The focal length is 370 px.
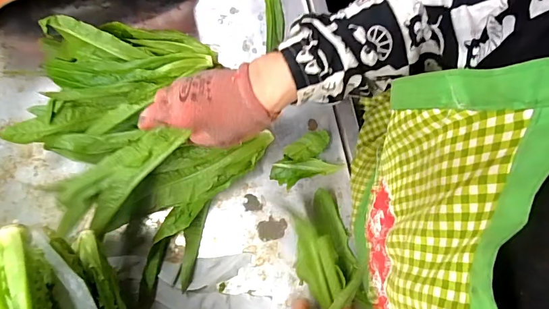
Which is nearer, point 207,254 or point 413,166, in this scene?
point 413,166

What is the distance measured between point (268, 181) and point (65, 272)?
24.9 cm

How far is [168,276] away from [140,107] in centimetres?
20.7

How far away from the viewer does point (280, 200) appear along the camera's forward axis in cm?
47.9

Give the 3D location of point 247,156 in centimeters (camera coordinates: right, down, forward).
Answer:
(-3.2, 0.3, 45.6)

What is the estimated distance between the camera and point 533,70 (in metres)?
0.177

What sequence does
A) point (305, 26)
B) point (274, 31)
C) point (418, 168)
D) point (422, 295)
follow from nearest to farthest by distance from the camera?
1. point (422, 295)
2. point (418, 168)
3. point (305, 26)
4. point (274, 31)

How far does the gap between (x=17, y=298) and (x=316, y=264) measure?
0.913 feet

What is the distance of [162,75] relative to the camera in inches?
17.19

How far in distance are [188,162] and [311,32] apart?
8.46 inches

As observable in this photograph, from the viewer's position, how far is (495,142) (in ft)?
0.644

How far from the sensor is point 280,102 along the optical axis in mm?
352

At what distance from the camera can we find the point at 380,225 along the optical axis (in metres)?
0.324

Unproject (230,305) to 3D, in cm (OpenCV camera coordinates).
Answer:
(-5.3, 18.4, 45.8)

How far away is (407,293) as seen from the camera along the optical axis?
22.7cm

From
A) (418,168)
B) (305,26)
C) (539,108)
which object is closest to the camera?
(539,108)

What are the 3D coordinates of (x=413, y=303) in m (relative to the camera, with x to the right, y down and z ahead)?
(0.081, 0.087, 0.220)

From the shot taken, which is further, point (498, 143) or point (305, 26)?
point (305, 26)

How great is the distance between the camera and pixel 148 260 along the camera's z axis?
455 mm

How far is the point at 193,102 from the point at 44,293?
19.6 cm

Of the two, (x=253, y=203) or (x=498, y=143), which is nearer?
(x=498, y=143)

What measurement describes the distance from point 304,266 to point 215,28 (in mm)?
333

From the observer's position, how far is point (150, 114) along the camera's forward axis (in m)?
0.376
